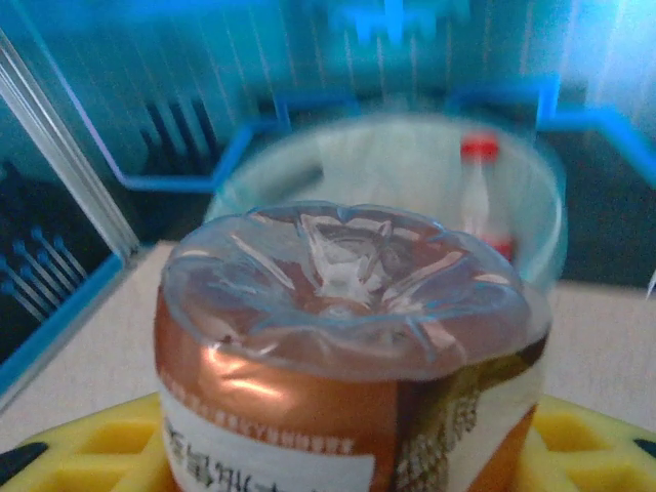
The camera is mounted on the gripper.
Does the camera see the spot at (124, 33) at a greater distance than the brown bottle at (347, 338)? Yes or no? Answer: yes
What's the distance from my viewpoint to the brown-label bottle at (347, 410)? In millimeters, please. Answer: 51 millimeters
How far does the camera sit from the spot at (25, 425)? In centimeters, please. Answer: 55.9 centimeters
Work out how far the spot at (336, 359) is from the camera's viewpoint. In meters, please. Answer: 0.056 meters
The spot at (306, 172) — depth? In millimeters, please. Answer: 415 millimeters
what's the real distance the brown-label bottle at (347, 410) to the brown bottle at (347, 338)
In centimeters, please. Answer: 1.1 centimeters
